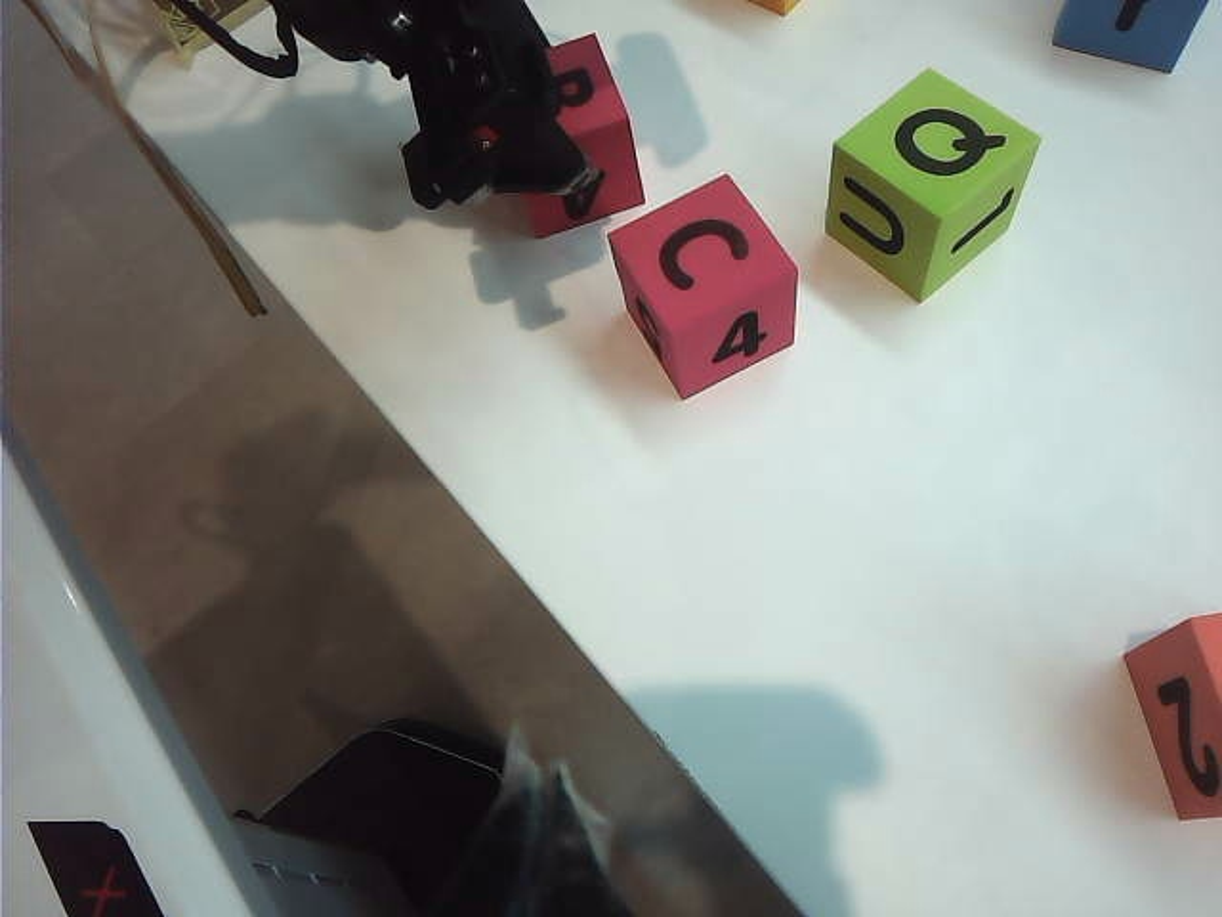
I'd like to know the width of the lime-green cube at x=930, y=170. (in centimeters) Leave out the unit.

7.2

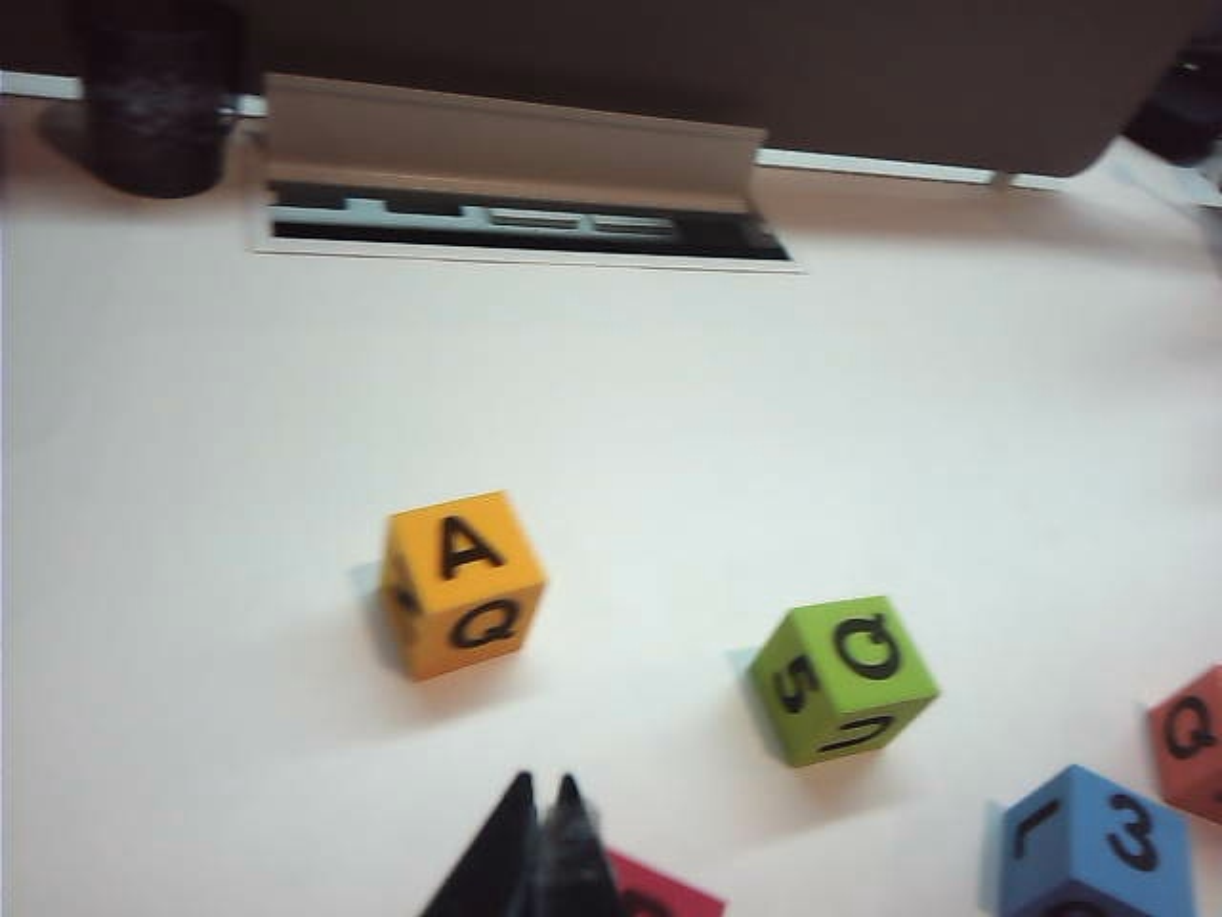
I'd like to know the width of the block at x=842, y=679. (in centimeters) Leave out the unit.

7.0

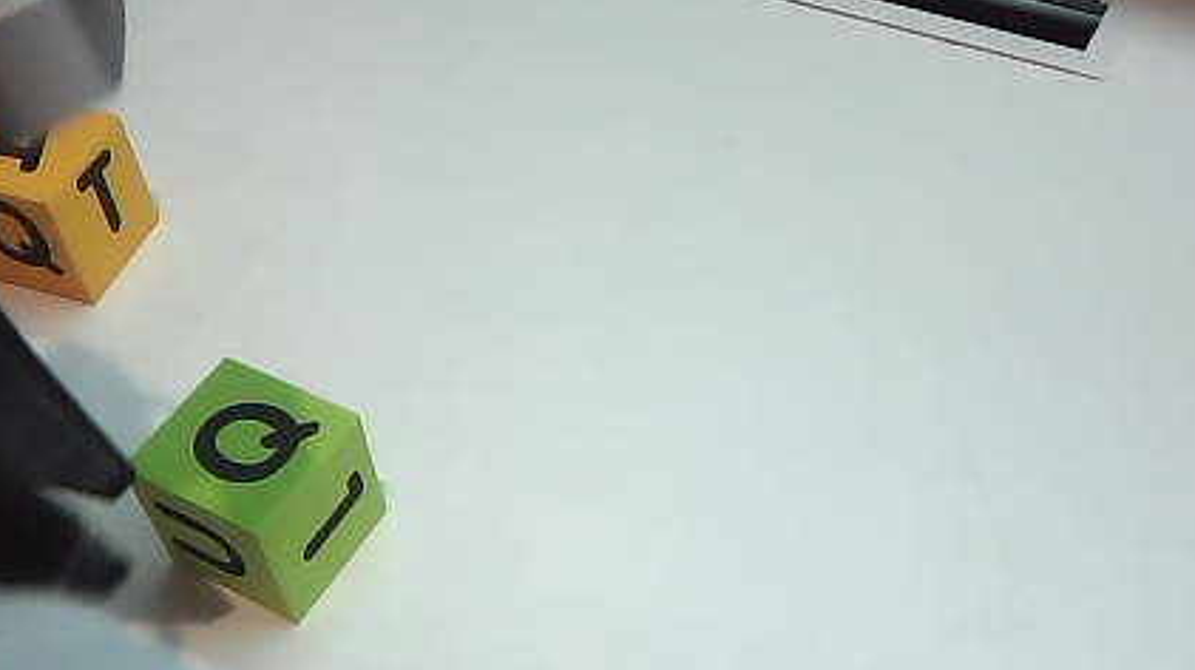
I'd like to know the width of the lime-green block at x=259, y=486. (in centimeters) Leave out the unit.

7.0

